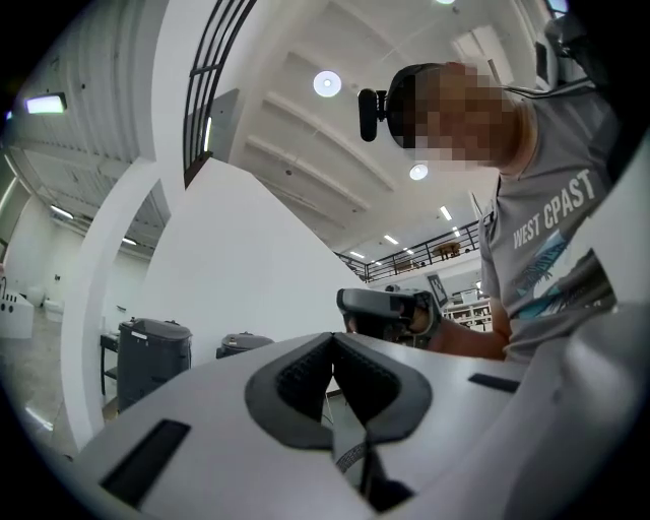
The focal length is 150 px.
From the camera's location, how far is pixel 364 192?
221.14 inches

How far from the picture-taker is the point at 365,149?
13.781 feet

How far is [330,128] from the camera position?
373.5 cm

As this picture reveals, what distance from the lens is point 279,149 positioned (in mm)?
4416

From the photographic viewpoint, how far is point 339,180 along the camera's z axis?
532.5cm

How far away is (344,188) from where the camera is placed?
5546 mm

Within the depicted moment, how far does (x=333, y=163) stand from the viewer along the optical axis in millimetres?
4763

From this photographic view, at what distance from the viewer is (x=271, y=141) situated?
4.170 m

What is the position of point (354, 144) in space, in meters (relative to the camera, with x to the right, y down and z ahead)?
(0.867, -3.630, 4.111)

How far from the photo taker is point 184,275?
1152 millimetres

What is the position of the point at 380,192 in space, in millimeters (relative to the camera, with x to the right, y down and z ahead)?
(2048, -2621, 5471)
